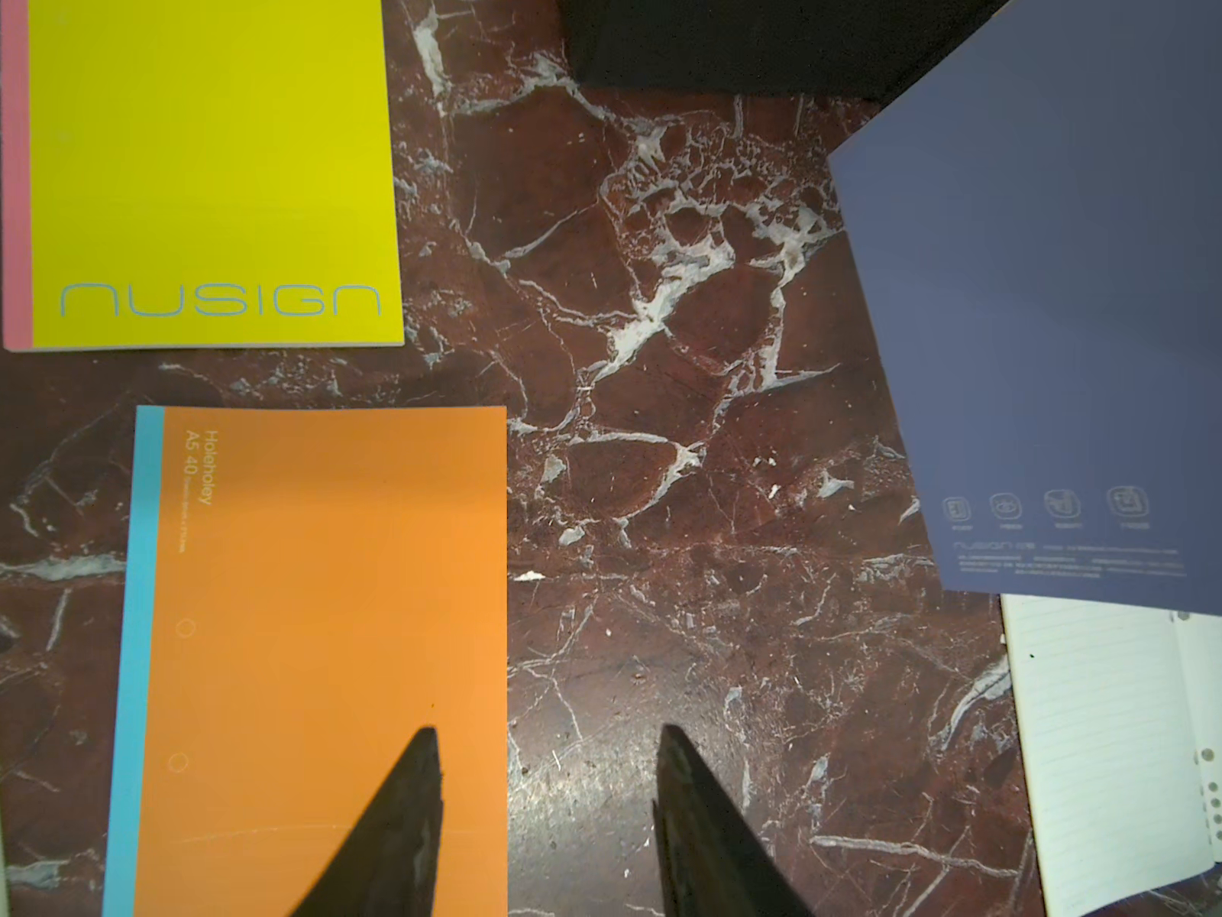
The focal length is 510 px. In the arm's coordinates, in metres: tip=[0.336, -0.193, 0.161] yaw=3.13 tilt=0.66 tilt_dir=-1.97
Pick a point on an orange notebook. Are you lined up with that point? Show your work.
Orange notebook: at (323, 635)
Going straight down, the gripper lands at: (463, 632)
Error right in the image ≈ -0.054 m
Error up in the image ≈ -0.002 m
Image right, in the arm's axes = (cos(yaw), sin(yaw)) = (cos(3.13), sin(3.13)) = (-1.000, 0.012)
Image up, in the arm's axes = (-sin(yaw), cos(yaw)) = (-0.012, -1.000)
Move = error right × image right + error up × image up = -0.054 × (-1.000, 0.012) + (-0.002) × (-0.012, -1.000) = (0.054, 0.001) m
Target = tip + move = (0.336, -0.193) + (0.054, 0.001) = (0.390, -0.192) m
Length of the move = √(0.054² + 0.001²) = 0.054 m
Lined up (within 0.02 m)? 0.054 ≥ 0.02, so no
